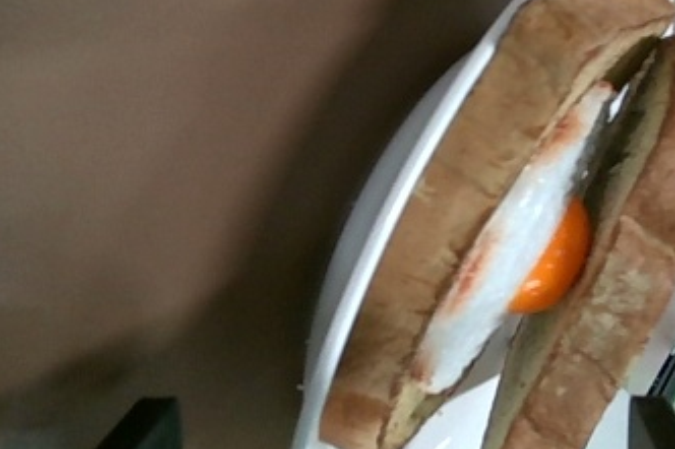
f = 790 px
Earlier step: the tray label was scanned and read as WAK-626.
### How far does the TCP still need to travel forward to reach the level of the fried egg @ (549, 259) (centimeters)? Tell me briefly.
About 2.1cm.

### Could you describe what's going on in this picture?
A white plate or dish on the right holds pieces of brown bread, with what looks like a fried egg, white with an orange yolk, tucked between them. The plain brown surface on the left is partly in shadow, and dark gripper tips show at the bottom corners.

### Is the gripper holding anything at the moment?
No, the dark tips at the bottom are spread apart and nothing appears to be held between them.

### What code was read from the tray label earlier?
The tray label was read as WAK-626.

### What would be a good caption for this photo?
A fried egg nestled between pieces of bread on a white dish, seen from a gripper's camera.

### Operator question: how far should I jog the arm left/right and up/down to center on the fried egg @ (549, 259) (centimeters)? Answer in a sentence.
Correction is 3.2cm to the right and 2.8cm up.

